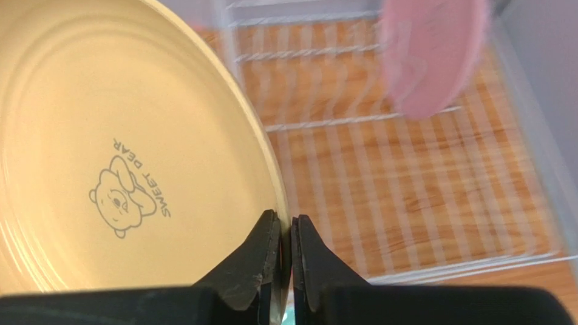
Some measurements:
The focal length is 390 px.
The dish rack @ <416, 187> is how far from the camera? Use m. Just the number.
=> 0.475
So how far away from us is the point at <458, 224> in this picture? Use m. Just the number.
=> 0.461
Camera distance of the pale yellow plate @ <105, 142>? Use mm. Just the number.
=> 189
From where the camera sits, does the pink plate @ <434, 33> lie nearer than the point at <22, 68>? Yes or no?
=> No.
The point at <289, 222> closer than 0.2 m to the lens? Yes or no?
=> Yes.
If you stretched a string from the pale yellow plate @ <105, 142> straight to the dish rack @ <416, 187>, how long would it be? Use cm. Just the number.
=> 37.8
